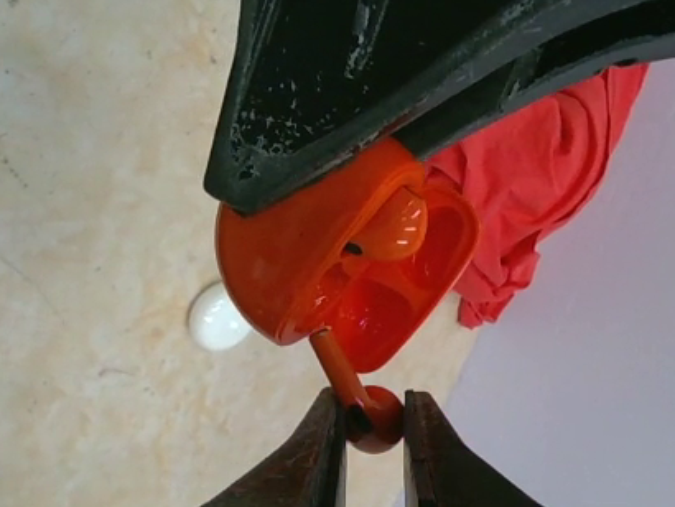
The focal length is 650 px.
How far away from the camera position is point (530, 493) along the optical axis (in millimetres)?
754

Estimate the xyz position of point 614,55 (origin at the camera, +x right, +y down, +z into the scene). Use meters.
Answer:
(0.055, -0.039, 0.126)

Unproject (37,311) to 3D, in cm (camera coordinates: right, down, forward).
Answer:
(-15.7, 3.1, 35.2)

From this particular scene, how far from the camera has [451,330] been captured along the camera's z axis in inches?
29.38

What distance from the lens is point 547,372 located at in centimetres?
75.2

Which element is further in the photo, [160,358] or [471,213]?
[160,358]

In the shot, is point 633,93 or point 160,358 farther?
point 633,93

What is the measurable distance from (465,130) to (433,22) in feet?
0.104

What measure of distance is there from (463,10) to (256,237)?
0.058 metres

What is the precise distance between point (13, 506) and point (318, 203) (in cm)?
37.0

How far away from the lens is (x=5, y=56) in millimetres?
291

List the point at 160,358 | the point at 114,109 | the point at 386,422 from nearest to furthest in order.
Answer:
the point at 386,422 < the point at 114,109 < the point at 160,358

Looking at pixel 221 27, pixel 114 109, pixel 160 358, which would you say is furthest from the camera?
pixel 160 358

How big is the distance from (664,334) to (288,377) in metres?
0.416

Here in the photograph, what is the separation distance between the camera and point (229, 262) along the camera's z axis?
138 mm

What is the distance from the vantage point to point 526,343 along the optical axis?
77.2 centimetres

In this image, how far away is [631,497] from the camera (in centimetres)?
67.6

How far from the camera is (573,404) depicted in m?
0.728

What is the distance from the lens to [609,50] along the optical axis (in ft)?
0.406

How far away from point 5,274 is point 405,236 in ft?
0.884

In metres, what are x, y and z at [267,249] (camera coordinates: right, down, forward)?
(-0.014, -0.001, 0.132)

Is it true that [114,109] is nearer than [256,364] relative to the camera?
Yes
